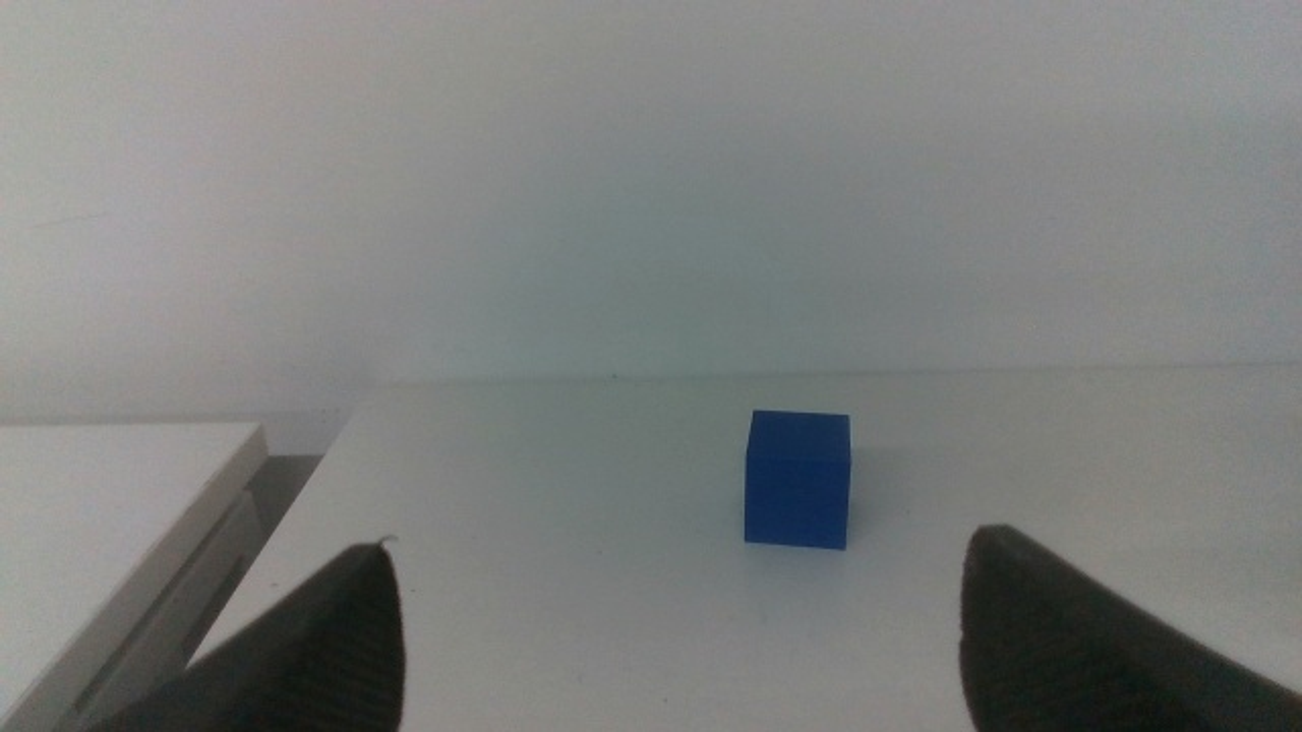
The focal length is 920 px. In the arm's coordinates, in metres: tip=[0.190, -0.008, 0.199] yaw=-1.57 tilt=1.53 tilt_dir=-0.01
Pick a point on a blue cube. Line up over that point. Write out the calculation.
Blue cube: pixel (798, 450)
Where the gripper would land: below the picture
Offset right in the picture ≈ 0.069 m
Offset up in the picture ≈ 0.298 m
Picture right, in the arm's axes = (cos(yaw), sin(yaw)) = (cos(-1.57), sin(-1.57)) = (0.001, -1.000)
Picture up, in the arm's axes = (-sin(yaw), cos(yaw)) = (1.000, 0.001)
Move = offset right × picture right + offset up × picture up = 0.069 × (0.001, -1.000) + 0.298 × (1.000, 0.001) = (0.298, -0.069) m
New position = tip + move = (0.190, -0.008) + (0.298, -0.069) = (0.488, -0.077) m
Length of the move = √(0.298² + (-0.069)²) = 0.306 m
Lined up before moving (within 0.02 m)? 0.306 ≥ 0.02, so no
